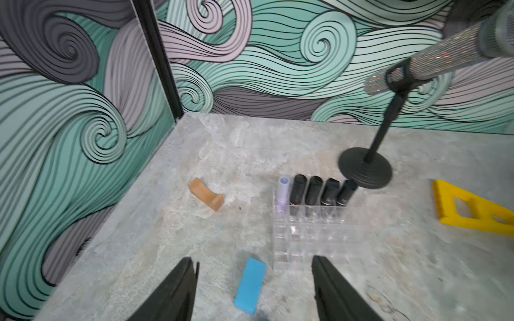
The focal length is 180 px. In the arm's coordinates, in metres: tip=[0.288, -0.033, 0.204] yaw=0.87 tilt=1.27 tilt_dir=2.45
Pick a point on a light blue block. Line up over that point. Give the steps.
Light blue block: pixel (249, 290)
Going straight down, the gripper lands: below the image
Offset right in the image: about -0.013 m
Offset up in the image: about 0.027 m
Image right, in the arm's axes = (cos(yaw), sin(yaw)) = (cos(0.87), sin(0.87)) = (0.645, 0.764)
Image up, in the arm's axes = (-sin(yaw), cos(yaw)) = (-0.764, 0.645)
Move = offset right * image right + offset up * image up = -0.013 * (0.645, 0.764) + 0.027 * (-0.764, 0.645) = (-0.029, 0.007) m
New position = tip + move = (0.288, -0.033) + (-0.029, 0.007) = (0.259, -0.026) m
Length of the move = sqrt((-0.029)^2 + 0.007^2) = 0.030 m
Lined up already (within 0.02 m)? 0.030 >= 0.02, so no
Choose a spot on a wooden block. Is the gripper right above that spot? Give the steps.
Wooden block: pixel (213, 199)
Going straight down, the gripper lands: below the image
Offset right in the image: about -0.082 m
Offset up in the image: about 0.164 m
Image right, in the arm's axes = (cos(yaw), sin(yaw)) = (cos(0.87), sin(0.87)) = (0.645, 0.764)
Image up, in the arm's axes = (-sin(yaw), cos(yaw)) = (-0.764, 0.645)
Move = offset right * image right + offset up * image up = -0.082 * (0.645, 0.764) + 0.164 * (-0.764, 0.645) = (-0.178, 0.043) m
New position = tip + move = (0.288, -0.033) + (-0.178, 0.043) = (0.110, 0.010) m
Length of the move = sqrt((-0.178)^2 + 0.043^2) = 0.183 m
Lined up (within 0.02 m)? 0.183 >= 0.02, so no
